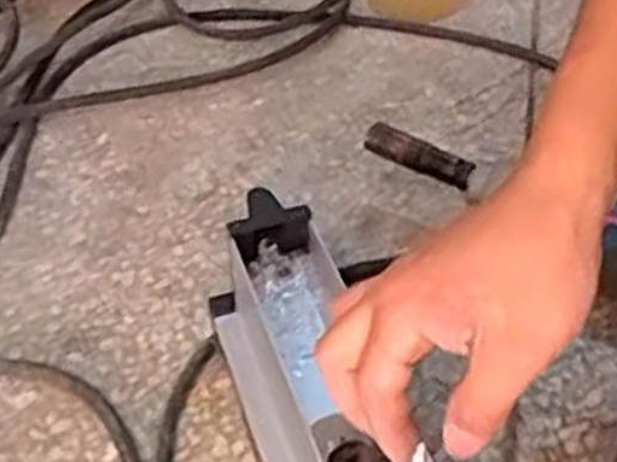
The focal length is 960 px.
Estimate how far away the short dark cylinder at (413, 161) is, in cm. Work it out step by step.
Edges: (366, 133), (470, 178)
Real size ≈ 7.8 cm
Apparent size = √((470 - 366)² + (178 - 133)²) = 113 px
Distance = focal length × real size / apparent size = 960 × 7.8 / 113 = 66.3 cm
